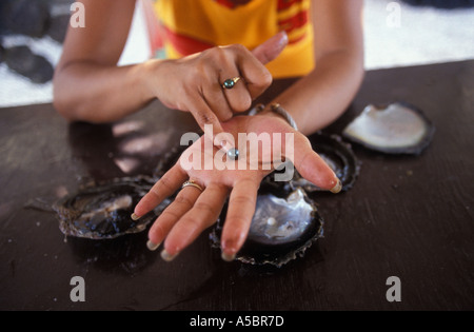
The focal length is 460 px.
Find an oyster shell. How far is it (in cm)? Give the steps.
Pixel: (105, 209)
Opposite edges: (59, 220), (168, 200)
Size in pixels = √((168 - 59)² + (220 - 200)²) = 111 px
True size ≈ 11.5 cm
Distance = focal length · true size / size in pixels = 460 · 11.5 / 111 = 47.7 cm
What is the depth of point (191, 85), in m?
0.47
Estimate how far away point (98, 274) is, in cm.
41.5
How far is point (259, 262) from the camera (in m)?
0.41
